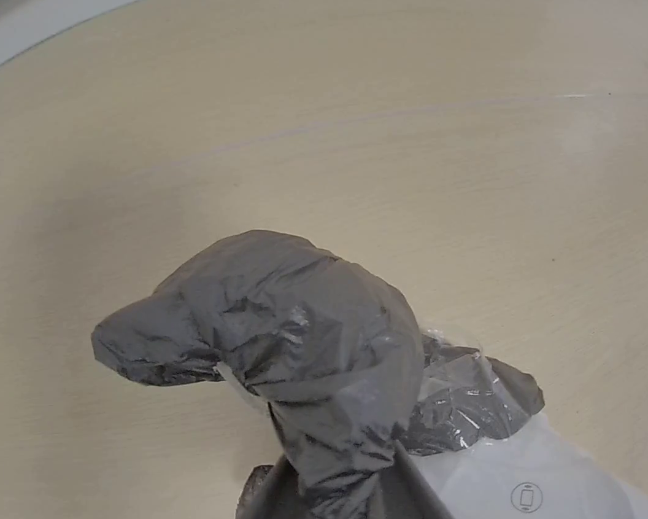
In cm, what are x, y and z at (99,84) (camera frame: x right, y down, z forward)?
(-18.2, -13.9, 20.4)

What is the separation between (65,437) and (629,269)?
336 millimetres

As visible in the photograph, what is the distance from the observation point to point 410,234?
15.8 cm

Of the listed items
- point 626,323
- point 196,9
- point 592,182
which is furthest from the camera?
point 196,9

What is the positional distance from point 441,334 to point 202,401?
115 mm

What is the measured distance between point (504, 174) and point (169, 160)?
203 millimetres

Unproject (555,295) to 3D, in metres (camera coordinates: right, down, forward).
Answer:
(0.125, 0.020, 0.147)

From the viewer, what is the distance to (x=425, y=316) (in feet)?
0.48

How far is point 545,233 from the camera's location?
0.16 metres

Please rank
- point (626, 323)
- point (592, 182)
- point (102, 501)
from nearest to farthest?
1. point (102, 501)
2. point (626, 323)
3. point (592, 182)

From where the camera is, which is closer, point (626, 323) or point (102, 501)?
point (102, 501)

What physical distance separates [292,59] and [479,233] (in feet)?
0.58

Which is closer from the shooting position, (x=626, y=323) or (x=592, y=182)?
(x=626, y=323)

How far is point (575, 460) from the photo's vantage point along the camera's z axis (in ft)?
0.38

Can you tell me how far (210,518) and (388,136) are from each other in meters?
0.22

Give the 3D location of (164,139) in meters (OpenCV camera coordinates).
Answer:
(-0.100, -0.075, 0.181)

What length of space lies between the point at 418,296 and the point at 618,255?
14.4cm

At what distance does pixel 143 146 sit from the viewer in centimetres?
17.9

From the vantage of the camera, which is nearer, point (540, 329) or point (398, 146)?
point (540, 329)

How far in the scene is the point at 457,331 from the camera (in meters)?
0.14

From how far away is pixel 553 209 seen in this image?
6.54 inches

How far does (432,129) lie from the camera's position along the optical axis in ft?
0.60

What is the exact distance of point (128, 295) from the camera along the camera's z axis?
0.487 ft
